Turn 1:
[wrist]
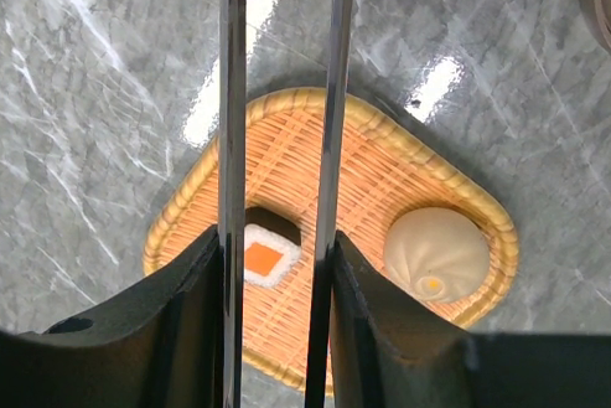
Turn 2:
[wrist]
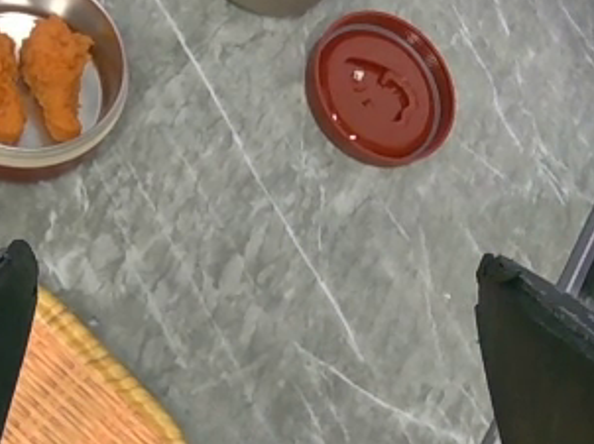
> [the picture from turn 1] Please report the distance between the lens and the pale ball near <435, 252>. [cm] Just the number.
26
